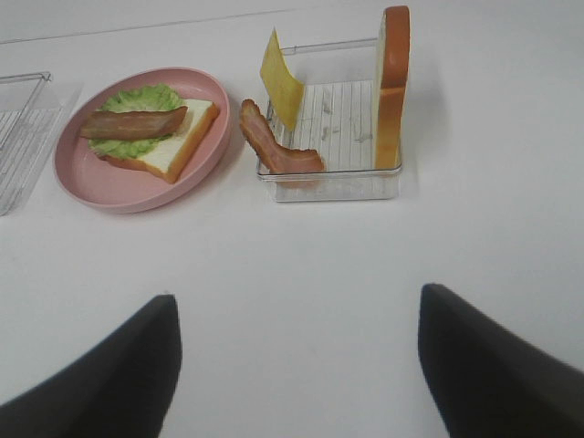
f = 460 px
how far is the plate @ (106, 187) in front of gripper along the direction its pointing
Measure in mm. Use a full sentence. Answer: In the pointing direction, the distance still to close between the jaws and the plate @ (106, 187) is 377 mm.
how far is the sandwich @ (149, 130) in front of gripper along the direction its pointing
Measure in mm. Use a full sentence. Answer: In the pointing direction, the distance still to close between the jaws and the sandwich @ (149, 130) is 400 mm.
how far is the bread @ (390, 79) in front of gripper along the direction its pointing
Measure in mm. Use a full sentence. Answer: In the pointing direction, the distance still to close between the jaws and the bread @ (390, 79) is 271 mm.
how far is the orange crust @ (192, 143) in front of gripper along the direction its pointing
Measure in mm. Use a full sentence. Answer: In the pointing direction, the distance still to close between the jaws and the orange crust @ (192, 143) is 394 mm.
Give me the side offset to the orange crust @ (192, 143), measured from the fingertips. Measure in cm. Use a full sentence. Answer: The left/right gap between the gripper fingers and the orange crust @ (192, 143) measures 10.3 cm left.
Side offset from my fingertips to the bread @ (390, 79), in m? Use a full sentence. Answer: The side-to-side move that centers the gripper on the bread @ (390, 79) is 0.083 m right.
